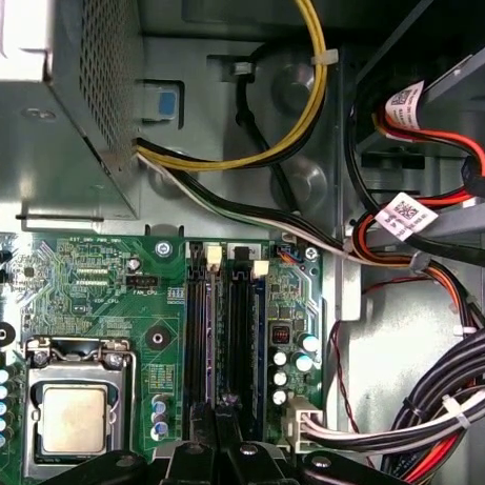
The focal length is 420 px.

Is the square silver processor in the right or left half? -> left
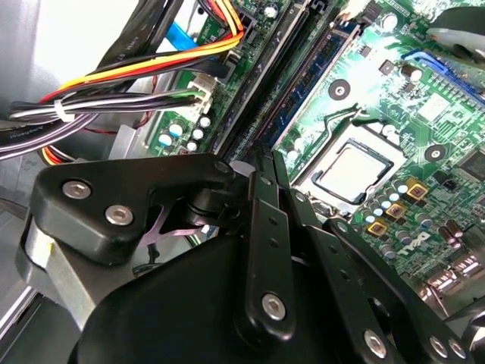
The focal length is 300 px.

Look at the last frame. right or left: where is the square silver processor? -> right
